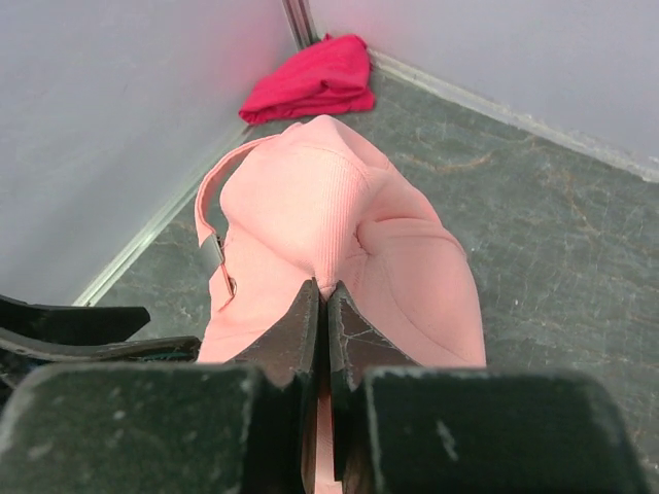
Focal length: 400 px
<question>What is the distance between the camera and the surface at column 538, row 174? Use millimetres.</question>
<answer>517 millimetres</answer>
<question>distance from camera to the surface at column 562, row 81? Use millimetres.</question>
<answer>471 millimetres</answer>
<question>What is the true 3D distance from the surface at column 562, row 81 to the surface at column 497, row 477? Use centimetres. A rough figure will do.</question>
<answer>56 centimetres</answer>
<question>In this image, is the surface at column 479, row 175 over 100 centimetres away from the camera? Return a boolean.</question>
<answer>False</answer>
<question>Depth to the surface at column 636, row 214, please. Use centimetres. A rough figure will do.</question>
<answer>47 centimetres</answer>
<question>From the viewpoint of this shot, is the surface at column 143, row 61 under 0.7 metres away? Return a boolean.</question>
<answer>True</answer>
